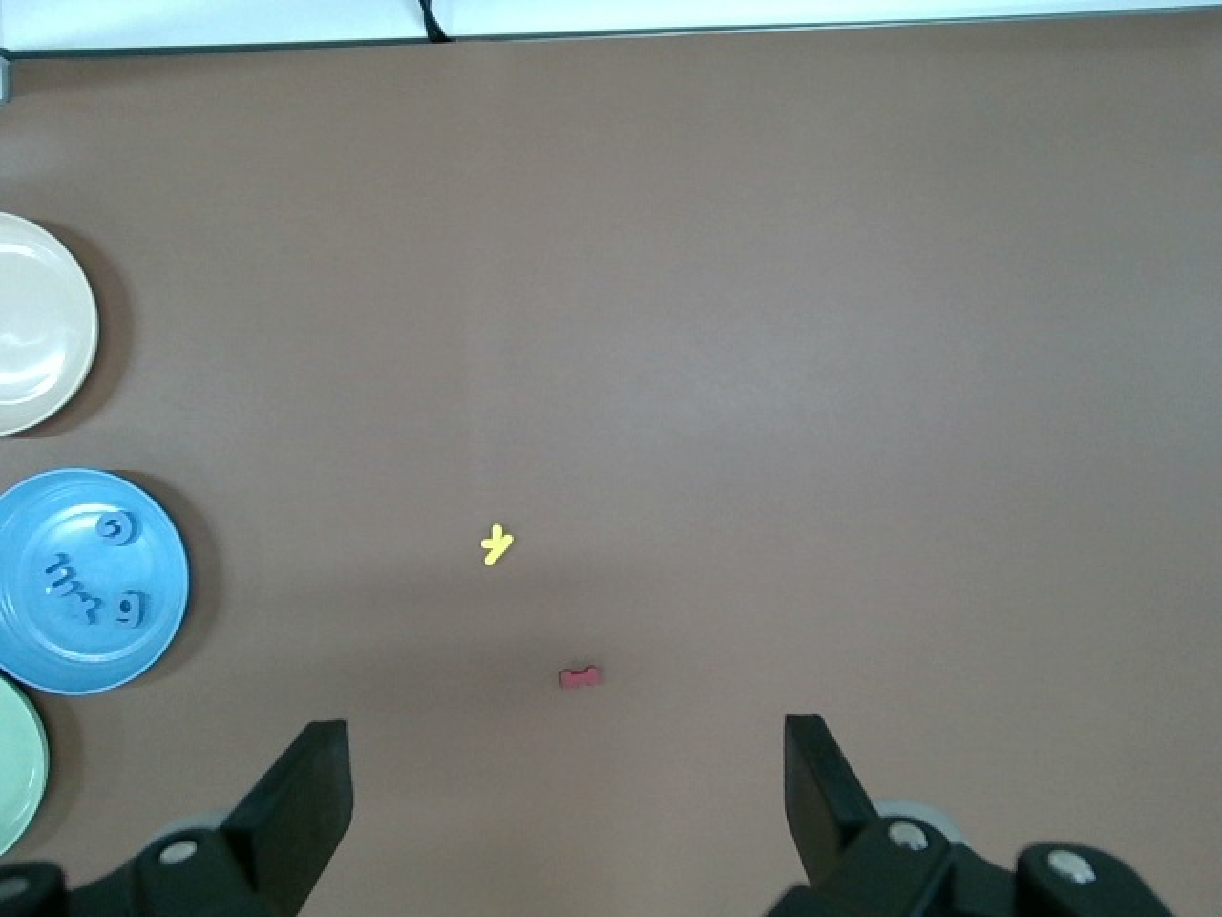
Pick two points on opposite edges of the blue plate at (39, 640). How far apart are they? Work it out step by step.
Actual size: about 19.5 cm
Opposite edges: (95, 470), (95, 692)
Size in the image = 692 - 470 = 222 px
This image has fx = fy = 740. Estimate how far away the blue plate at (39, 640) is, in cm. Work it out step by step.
Distance = focal length * actual size / size in the image = 740 * 19.5 / 222 = 65.0 cm
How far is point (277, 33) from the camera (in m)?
0.647
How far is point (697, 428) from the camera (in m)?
0.662
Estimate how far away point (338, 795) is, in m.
0.144
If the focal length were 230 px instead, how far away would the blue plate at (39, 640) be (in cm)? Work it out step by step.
Distance = focal length * actual size / size in the image = 230 * 19.5 / 222 = 20.2 cm
